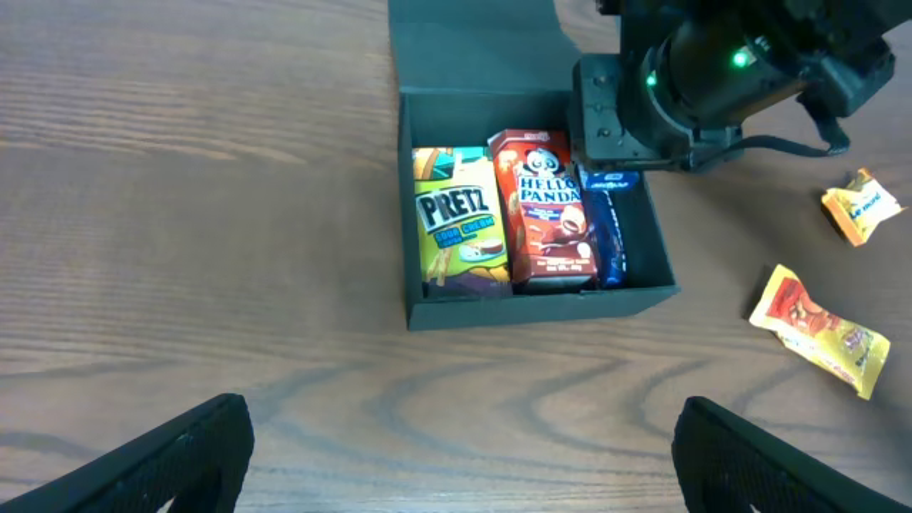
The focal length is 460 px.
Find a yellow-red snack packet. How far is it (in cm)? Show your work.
Position in the image: (822, 331)
Opposite edges: (762, 291), (880, 370)
Apparent span = √((880 - 762)² + (370 - 291)²) = 142 px
Actual span ≈ 12.3 cm
Distance = focal length · actual span / apparent span = 460 · 12.3 / 142 = 39.8 cm
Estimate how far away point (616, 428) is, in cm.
37.8
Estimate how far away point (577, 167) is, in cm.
41.0
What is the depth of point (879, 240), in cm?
49.5
